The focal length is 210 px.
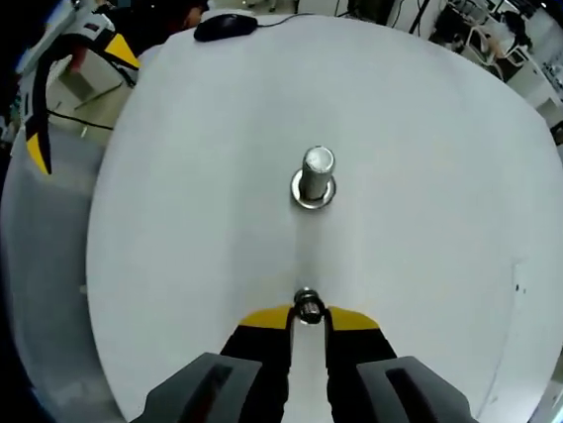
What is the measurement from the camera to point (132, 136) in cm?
20.8

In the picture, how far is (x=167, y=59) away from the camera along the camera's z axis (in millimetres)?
245

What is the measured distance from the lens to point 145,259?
0.171 meters

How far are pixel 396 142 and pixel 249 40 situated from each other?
0.849ft

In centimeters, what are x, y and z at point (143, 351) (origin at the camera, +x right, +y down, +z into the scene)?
(-15.0, 14.3, 14.9)

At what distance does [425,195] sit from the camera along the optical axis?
0.171 m

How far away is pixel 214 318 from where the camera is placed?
0.156 metres

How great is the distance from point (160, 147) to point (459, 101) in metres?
0.416

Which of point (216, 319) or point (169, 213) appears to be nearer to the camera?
point (216, 319)

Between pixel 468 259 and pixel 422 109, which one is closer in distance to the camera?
pixel 468 259

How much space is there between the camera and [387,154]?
0.599ft

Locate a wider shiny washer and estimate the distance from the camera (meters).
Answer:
(314,204), 0.159 meters

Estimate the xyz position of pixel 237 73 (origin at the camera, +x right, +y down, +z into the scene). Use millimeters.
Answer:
(-58, -171, 218)

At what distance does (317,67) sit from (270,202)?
0.182 meters

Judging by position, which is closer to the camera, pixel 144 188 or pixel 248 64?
pixel 144 188

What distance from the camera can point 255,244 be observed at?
0.169 metres

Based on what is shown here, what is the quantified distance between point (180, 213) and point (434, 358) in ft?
0.954

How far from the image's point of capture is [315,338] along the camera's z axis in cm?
14.8
